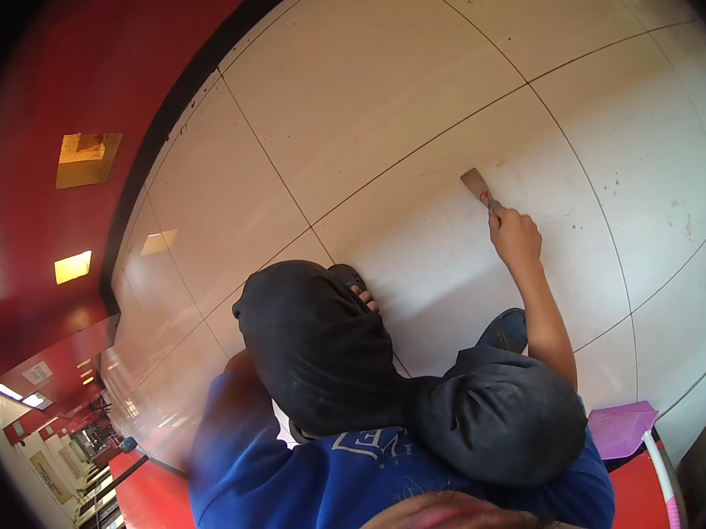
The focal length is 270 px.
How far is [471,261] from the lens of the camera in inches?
20.56

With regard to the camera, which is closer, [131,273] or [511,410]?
[511,410]

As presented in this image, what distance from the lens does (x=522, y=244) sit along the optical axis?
0.355 m

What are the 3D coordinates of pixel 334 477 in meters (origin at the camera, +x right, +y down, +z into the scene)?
(-0.020, 0.192, 0.187)

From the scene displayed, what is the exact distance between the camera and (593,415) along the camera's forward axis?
0.473 m

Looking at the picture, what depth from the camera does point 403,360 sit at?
2.082 ft

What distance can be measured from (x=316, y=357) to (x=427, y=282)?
0.375 metres

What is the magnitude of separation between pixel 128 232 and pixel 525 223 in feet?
5.127

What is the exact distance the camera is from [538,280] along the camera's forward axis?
13.25 inches

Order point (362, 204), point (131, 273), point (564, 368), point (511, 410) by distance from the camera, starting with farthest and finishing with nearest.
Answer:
point (131, 273) > point (362, 204) > point (564, 368) > point (511, 410)

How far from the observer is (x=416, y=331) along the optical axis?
59.7 cm

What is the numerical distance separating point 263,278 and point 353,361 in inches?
5.03

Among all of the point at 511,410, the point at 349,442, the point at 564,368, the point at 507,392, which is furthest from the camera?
the point at 564,368

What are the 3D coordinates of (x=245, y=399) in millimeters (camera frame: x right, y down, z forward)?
(-150, 186, 319)

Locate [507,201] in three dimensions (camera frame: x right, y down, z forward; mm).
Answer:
(309, -129, 471)

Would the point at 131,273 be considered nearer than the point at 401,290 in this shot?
No

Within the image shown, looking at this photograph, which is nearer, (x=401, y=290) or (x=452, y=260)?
(x=452, y=260)

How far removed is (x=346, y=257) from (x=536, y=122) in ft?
1.701

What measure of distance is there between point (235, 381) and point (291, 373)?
13.9 cm

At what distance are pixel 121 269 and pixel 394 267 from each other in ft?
5.107

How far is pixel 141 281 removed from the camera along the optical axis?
3.852 ft

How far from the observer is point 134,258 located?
3.549 ft

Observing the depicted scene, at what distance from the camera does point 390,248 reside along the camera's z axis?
0.576 metres
